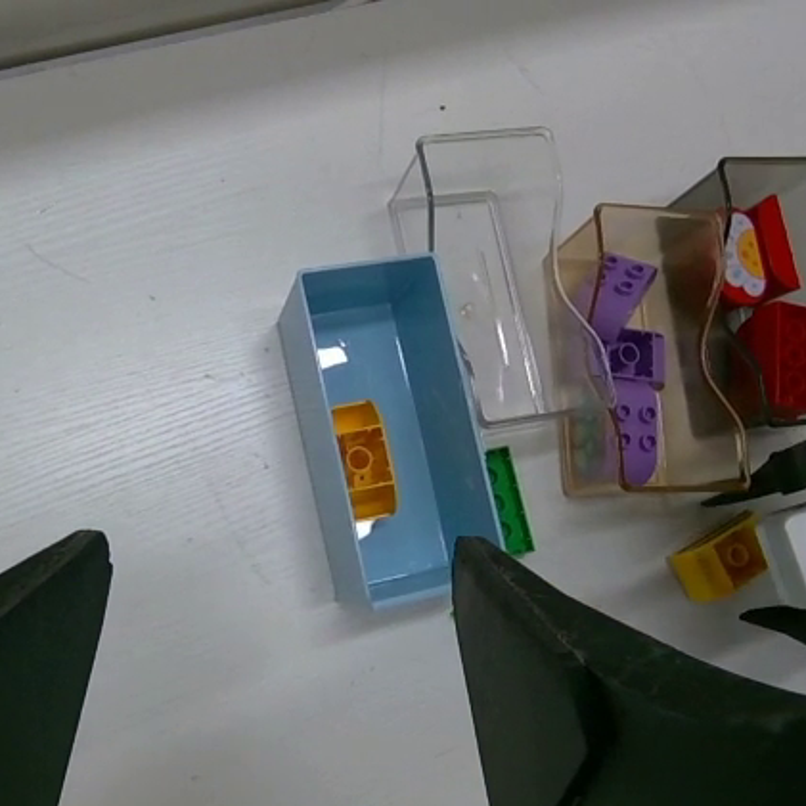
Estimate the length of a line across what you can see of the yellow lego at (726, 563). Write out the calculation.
Actual size ≈ 3.7 cm
Opposite edges: (708, 533), (741, 587)
Apparent size = √((741 - 708)² + (587 - 533)²) = 63 px
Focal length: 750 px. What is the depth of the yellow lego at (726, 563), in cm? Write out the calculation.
Depth = focal length · actual size / apparent size = 750 · 3.7 / 63 = 44.0 cm
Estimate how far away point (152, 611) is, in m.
0.401
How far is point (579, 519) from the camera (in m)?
0.454
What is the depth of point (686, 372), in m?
0.473
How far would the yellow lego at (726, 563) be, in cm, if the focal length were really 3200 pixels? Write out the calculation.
Depth = focal length · actual size / apparent size = 3200 · 3.7 / 63 = 187.9 cm
